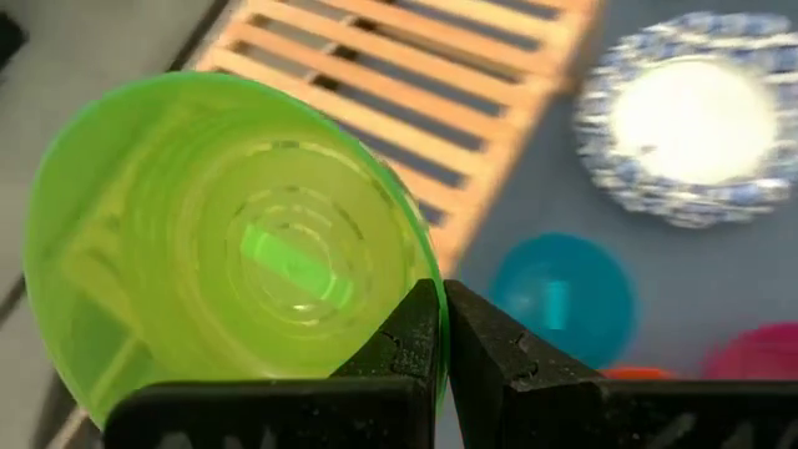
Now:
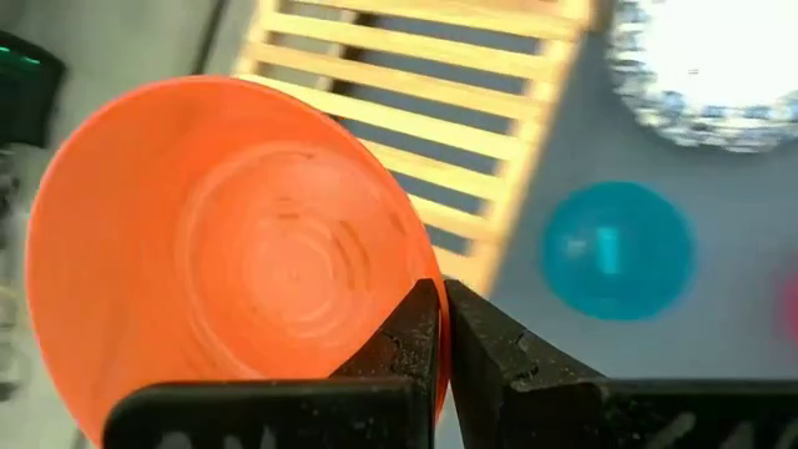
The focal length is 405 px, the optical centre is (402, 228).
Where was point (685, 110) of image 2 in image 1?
[639, 176]
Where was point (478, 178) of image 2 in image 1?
[442, 193]
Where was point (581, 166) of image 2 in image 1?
[538, 216]
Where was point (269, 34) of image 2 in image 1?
[257, 17]
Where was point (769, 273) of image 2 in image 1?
[700, 345]
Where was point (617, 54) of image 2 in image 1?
[585, 117]
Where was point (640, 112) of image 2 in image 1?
[597, 173]
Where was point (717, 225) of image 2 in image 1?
[657, 291]
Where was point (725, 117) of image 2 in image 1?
[673, 189]
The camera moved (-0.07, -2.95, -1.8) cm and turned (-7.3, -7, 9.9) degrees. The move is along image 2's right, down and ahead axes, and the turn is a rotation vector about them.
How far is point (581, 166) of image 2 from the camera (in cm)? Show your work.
In image 1: (538, 216)
Lens distortion: small
With the camera's turn undone = (538, 216) rotated by (7.3, 7, -9.9) degrees = (589, 133)
Parallax in y = 133 - 166 = -33 px
Pixels from centre = 133 - 228 = -95 px
Depth = (focal length * move down - pixels from centre * move ahead) / parallax = (405 * (-2.95) - (-95) * (-1.8)) / (-33) = (-1194.75 - 171) / (-33) = -1365.75 / (-33) = 41.4 cm
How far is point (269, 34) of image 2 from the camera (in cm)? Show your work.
In image 1: (257, 17)
Lens distortion: small
With the camera's turn undone = (257, 17) rotated by (7.3, 7, -9.9) degrees = (263, -17)
Parallax in y = -17 - 34 = -51 px
Pixels from centre = -17 - 228 = -245 px
Depth = (focal length * move down - pixels from centre * move ahead) / parallax = (405 * (-2.95) - (-245) * (-1.8)) / (-51) = (-1194.75 - 441) / (-51) = -1635.75 / (-51) = 32.1 cm
